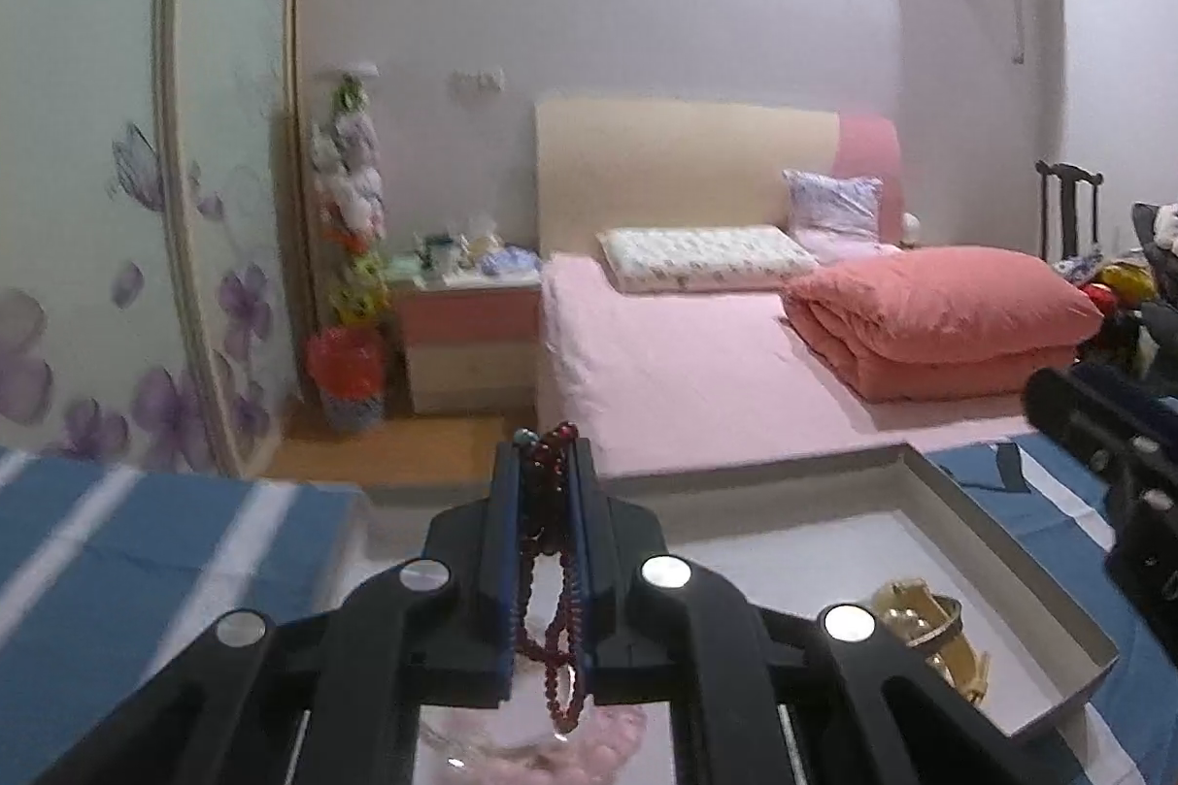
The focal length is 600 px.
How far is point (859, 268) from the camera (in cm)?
121.7
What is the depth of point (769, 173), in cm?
204.4
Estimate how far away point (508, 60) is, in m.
1.974
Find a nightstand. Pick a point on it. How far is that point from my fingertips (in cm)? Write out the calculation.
Where the fingertips would meet: at (542, 468), depth: about 13.1 cm
Nightstand: at (472, 331), depth: about 187.5 cm
Ahead = object depth - fingertip depth = 187.5 - 13.1 = 174.4 cm
Right of the fingertips: about -22.5 cm
Down from the fingertips: about 2.3 cm
Distance = sqrt(ahead^2 + right^2 + down^2) = sqrt(174.4^2 + (-22.5)^2 + 2.3^2) = 175.9 cm
